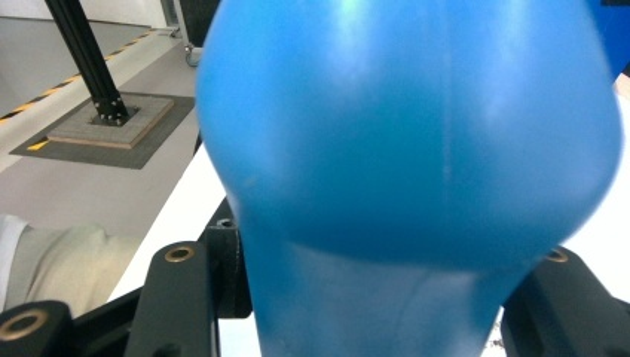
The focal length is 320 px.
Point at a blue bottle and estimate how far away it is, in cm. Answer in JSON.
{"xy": [409, 134], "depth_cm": 4.1}
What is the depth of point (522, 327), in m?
0.065
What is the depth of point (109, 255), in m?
0.350
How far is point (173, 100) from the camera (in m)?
1.609
